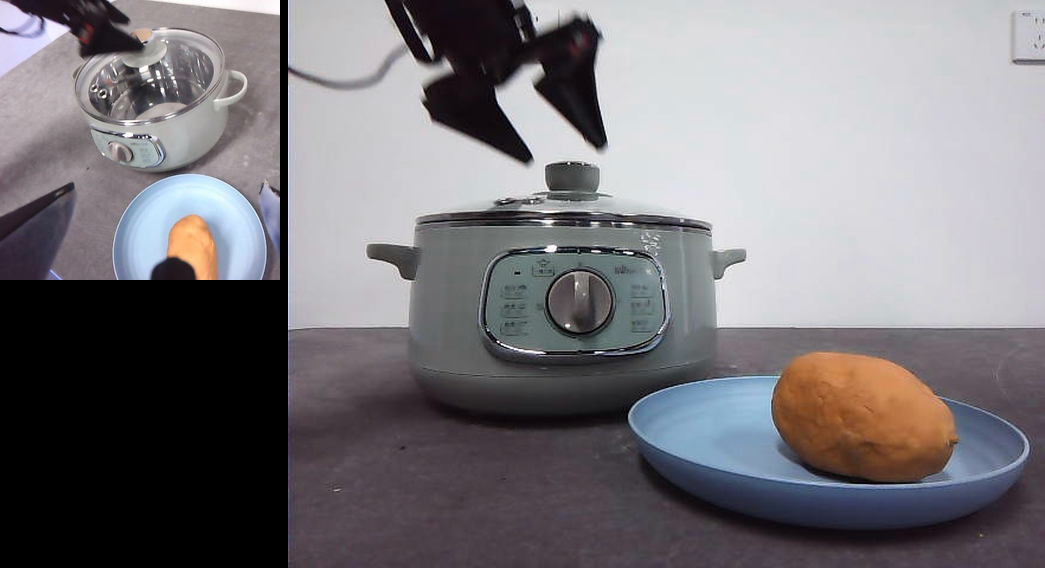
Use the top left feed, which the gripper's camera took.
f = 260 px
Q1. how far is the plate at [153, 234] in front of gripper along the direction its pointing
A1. 19.0 centimeters

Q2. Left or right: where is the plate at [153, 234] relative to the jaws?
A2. Left

